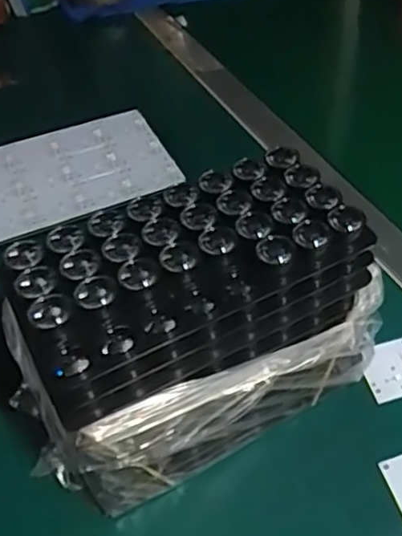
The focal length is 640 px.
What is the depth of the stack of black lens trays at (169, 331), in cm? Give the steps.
Edge pixels: (9, 403), (380, 272)
Real size ≈ 24.7 cm
Size in the image = √((380 - 9)² + (403 - 272)²) = 393 px
Depth = focal length × real size / size in the image = 640 × 24.7 / 393 = 40.2 cm
